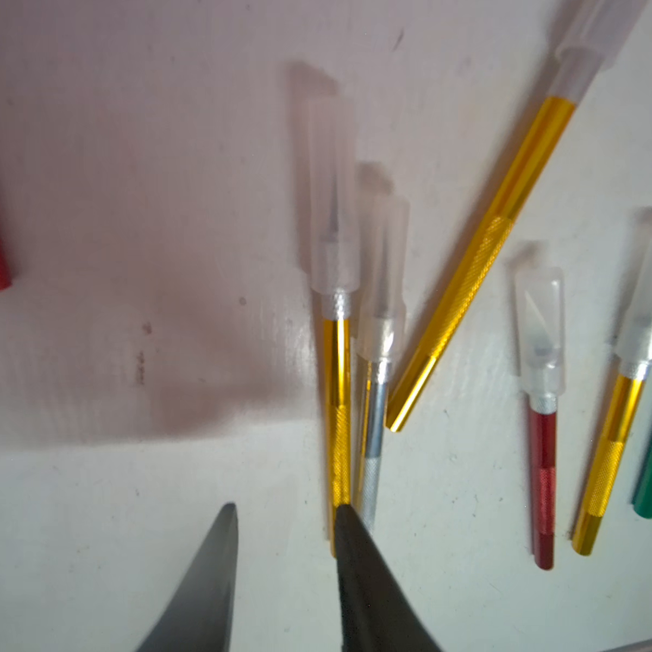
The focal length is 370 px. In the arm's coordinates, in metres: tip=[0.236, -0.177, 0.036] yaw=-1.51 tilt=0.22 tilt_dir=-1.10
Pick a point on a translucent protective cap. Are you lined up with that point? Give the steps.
Translucent protective cap: pixel (333, 157)
Spot straight below the gripper: (269, 455)
Gap right in the image ≈ 0.016 m
Gap up in the image ≈ 0.084 m
Image right, in the arm's axes = (cos(yaw), sin(yaw)) = (cos(-1.51), sin(-1.51)) = (0.061, -0.998)
Image up, in the arm's axes = (-sin(yaw), cos(yaw)) = (0.998, 0.061)
Move = gap right × image right + gap up × image up = 0.016 × (0.061, -0.998) + 0.084 × (0.998, 0.061) = (0.085, -0.011) m
New position = tip + move = (0.236, -0.177) + (0.085, -0.011) = (0.321, -0.188) m
Distance to move = √(0.085² + (-0.011)²) = 0.086 m
Lined up (within 0.02 m)? 0.086 ≥ 0.02, so no
